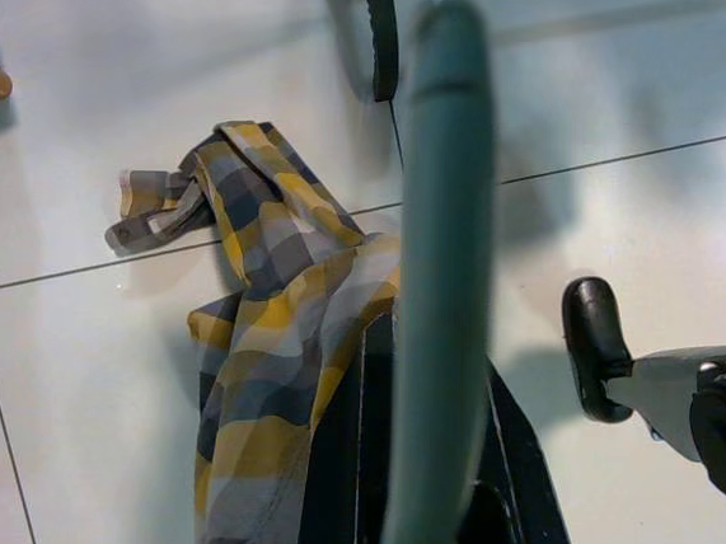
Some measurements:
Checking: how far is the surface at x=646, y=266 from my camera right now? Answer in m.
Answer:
~0.678 m
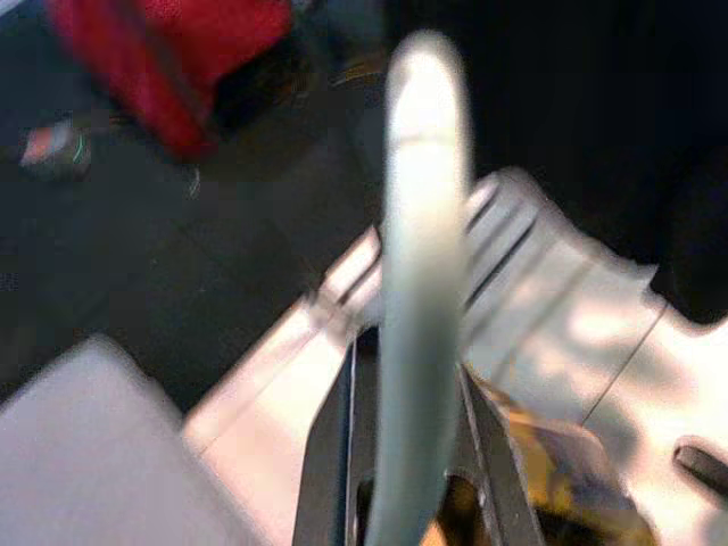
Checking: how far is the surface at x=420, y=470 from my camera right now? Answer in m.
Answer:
~0.067 m
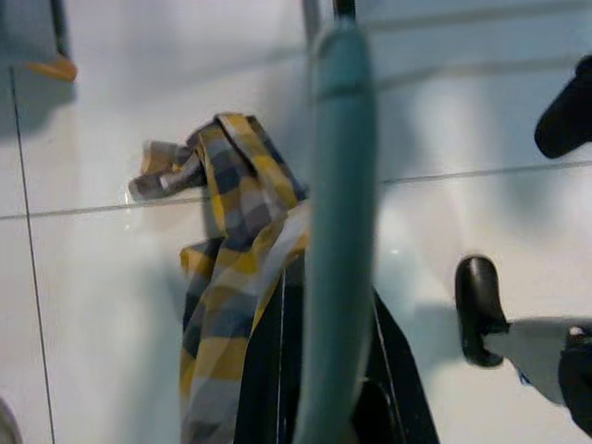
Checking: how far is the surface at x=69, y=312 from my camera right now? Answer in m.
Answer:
~0.679 m
